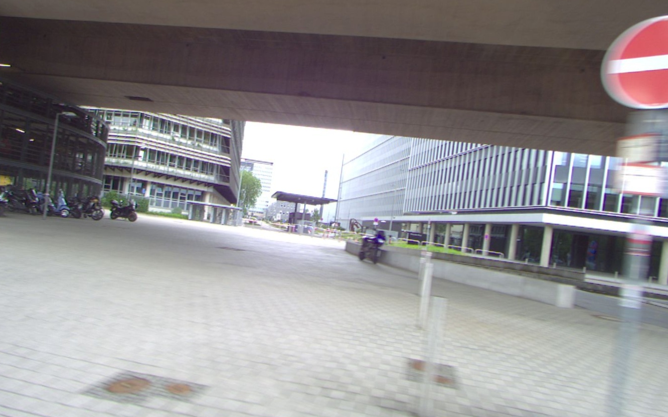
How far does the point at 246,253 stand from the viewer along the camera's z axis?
15426mm

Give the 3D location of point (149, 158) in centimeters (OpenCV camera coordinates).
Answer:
(-2582, -675, 6683)

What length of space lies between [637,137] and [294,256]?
45.8ft

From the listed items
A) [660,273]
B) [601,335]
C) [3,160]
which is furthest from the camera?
[660,273]

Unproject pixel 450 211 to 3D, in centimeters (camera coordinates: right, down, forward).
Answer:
(1768, 51, 7818)

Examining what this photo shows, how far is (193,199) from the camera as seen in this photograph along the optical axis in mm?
73463

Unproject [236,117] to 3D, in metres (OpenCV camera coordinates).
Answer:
(-6.39, -5.65, 31.66)

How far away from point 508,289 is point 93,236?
12.1m

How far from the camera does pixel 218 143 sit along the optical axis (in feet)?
246

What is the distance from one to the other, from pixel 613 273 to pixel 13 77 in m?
63.2

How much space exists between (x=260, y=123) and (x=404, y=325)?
26.9 m

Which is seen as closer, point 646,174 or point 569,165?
point 646,174

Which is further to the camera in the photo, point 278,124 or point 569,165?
point 569,165

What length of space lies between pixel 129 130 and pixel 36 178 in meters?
40.7

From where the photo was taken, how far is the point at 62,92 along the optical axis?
3042cm

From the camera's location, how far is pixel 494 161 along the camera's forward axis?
67154 mm

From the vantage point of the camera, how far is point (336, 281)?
1097cm

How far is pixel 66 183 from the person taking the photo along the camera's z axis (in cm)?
2806

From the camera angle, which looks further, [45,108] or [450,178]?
[450,178]

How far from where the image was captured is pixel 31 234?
12.8 m

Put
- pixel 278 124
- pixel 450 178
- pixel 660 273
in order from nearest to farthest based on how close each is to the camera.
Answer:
pixel 278 124 → pixel 660 273 → pixel 450 178

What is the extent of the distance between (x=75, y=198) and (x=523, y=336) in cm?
2895

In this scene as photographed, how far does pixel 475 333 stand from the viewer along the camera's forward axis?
723 centimetres
